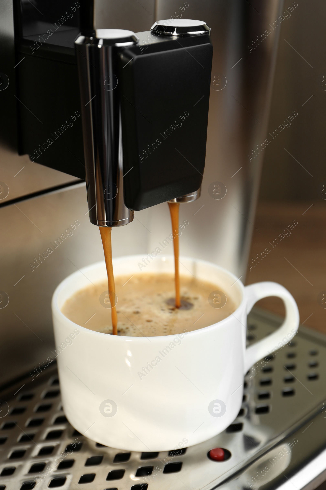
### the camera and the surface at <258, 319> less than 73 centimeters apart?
Yep

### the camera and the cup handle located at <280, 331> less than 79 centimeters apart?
Yep

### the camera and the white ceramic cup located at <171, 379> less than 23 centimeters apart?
Nope

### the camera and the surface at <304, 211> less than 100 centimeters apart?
Yep

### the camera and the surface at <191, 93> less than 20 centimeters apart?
Nope

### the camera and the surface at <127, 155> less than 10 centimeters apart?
Nope

